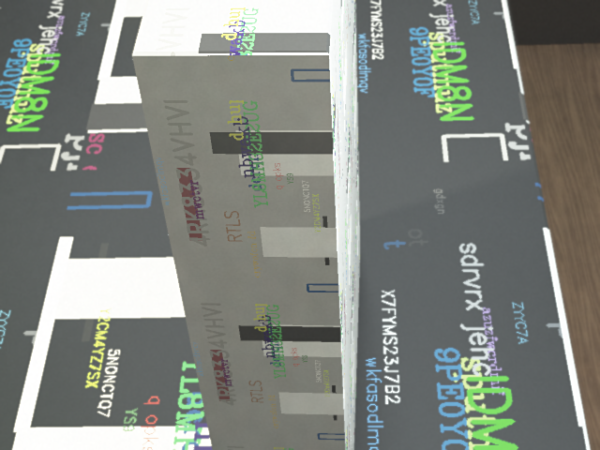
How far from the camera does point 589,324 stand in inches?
60.18

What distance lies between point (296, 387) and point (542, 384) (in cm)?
20.2

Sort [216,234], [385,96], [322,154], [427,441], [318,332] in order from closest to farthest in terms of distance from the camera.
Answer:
[322,154] < [216,234] < [318,332] < [427,441] < [385,96]

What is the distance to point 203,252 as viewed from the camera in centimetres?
34.0

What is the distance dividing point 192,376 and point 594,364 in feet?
3.384

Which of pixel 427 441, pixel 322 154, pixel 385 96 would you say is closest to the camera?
pixel 322 154

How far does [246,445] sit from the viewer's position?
419 millimetres

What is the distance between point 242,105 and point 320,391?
134mm

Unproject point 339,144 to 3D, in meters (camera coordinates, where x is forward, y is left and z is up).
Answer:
(0.348, -0.013, 0.026)

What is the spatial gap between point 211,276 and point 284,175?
0.051m

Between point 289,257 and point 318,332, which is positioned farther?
point 318,332

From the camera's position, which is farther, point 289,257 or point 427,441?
point 427,441

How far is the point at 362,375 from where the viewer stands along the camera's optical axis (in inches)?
21.95

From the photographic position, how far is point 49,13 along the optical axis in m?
0.795

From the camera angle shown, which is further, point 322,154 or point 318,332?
point 318,332

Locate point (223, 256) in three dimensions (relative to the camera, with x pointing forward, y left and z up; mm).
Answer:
(341, 24, -10)

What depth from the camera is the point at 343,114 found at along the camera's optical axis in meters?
0.375

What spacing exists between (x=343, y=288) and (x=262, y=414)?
0.058 m

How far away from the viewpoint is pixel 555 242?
5.378 feet

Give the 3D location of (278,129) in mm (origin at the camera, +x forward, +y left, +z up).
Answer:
(301, 6, 26)

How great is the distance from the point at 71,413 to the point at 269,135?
0.295 m

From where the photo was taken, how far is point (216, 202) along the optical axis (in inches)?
12.75

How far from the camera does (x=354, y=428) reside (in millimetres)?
536
